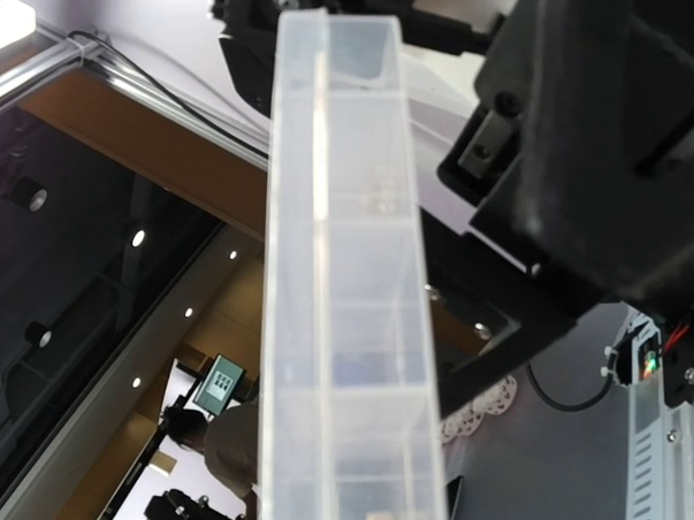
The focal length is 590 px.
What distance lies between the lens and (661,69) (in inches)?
3.25

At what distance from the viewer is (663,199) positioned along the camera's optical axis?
0.213 ft

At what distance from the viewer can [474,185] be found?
18.5cm

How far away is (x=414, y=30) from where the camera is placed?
5.89 inches

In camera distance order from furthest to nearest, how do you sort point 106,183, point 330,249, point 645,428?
1. point 106,183
2. point 645,428
3. point 330,249

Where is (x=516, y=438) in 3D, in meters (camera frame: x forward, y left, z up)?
(0.650, -0.196, -0.207)

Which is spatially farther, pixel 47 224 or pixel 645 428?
pixel 47 224

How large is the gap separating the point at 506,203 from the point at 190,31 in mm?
642

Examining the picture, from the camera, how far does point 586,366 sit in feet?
1.909

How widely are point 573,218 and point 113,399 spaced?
5.573m

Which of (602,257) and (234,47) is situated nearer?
(602,257)

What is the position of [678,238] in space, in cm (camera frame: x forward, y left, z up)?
(6.3, -3.9, 0.2)

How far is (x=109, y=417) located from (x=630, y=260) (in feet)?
18.536

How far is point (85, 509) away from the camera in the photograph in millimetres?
4599

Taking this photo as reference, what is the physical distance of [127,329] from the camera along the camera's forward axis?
17.358 ft

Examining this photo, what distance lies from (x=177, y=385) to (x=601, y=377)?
3.359m

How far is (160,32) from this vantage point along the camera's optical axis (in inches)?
28.21

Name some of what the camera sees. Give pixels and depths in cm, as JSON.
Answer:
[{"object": "box", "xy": [342, 270], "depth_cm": 8.7}]
